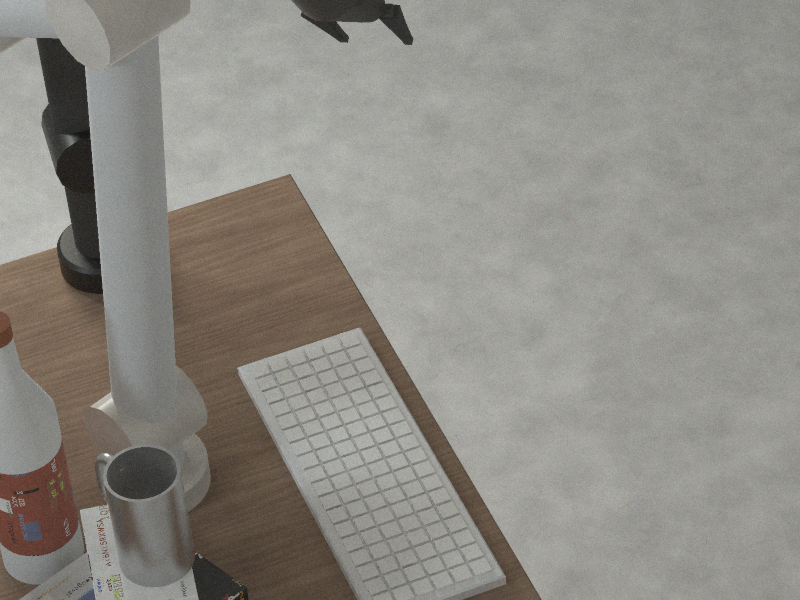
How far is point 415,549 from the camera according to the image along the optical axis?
262.0 centimetres

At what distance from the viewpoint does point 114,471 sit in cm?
241.4

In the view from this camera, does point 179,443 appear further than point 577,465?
No

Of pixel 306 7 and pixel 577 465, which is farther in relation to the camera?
pixel 577 465

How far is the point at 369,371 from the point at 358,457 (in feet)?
0.383

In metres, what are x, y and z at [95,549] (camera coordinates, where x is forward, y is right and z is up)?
(2.481, -0.264, -0.216)

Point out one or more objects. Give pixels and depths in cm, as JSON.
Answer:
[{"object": "keyboard", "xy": [369, 473], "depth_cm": 269.5}]

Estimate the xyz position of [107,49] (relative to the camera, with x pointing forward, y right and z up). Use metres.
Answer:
(2.226, -0.227, 0.195)

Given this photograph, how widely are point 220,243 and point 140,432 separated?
39.5 cm

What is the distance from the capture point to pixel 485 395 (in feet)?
11.930

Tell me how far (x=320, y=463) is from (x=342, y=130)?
137.4cm

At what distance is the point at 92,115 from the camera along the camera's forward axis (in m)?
2.335

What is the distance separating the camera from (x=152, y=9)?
2239 millimetres

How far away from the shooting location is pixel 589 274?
3785mm

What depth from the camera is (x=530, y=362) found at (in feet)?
12.053

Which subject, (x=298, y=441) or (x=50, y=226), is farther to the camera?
(x=50, y=226)

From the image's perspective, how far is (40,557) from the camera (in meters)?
2.613

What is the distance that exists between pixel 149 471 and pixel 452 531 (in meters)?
0.334
